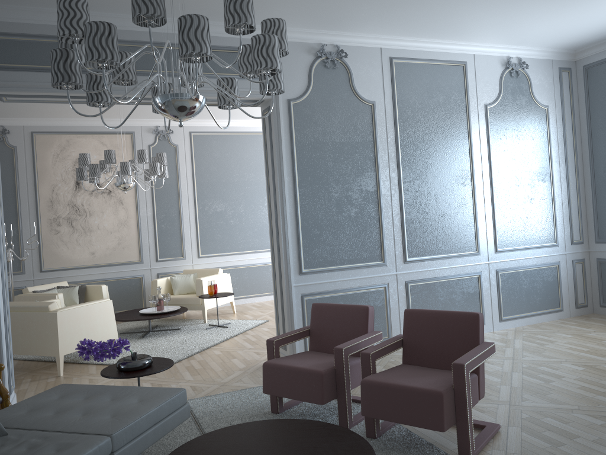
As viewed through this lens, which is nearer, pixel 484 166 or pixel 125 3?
pixel 125 3

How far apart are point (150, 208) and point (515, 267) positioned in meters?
4.83

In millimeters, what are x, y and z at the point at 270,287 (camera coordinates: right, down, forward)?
(-493, 1049, 8019)

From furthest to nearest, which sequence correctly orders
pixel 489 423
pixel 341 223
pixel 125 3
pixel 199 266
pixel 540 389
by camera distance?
pixel 199 266 → pixel 341 223 → pixel 125 3 → pixel 540 389 → pixel 489 423

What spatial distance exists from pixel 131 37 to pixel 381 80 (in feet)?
6.92

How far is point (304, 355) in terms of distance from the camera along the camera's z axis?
10.7ft

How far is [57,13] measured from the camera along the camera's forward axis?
1.94 metres

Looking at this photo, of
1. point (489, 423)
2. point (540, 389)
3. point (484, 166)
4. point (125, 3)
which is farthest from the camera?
point (484, 166)

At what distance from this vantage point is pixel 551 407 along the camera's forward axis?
3.05 metres

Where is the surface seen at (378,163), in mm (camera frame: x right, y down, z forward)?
(659, -476, 4584)

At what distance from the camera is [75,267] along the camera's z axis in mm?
6991

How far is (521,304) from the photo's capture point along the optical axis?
516 centimetres

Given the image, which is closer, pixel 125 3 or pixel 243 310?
pixel 125 3

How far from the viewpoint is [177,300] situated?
6.57m

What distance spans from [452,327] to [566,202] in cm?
328

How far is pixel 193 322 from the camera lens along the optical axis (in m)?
6.53

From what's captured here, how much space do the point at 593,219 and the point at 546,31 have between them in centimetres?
200

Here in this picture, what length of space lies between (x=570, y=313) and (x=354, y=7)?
12.4 ft

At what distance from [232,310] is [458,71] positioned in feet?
14.3

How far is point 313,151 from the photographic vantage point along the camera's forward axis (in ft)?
14.3

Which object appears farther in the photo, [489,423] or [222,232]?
[222,232]

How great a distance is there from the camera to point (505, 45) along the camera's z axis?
16.7 ft

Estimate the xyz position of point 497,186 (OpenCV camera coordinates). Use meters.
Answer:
(1.89, -0.30, 5.09)
